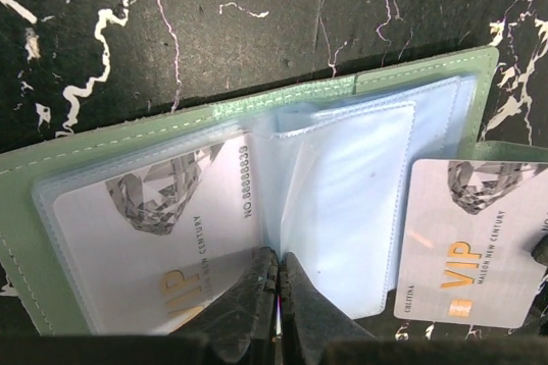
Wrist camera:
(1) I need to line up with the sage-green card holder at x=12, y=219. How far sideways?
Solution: Probably 0.060 meters to the left.
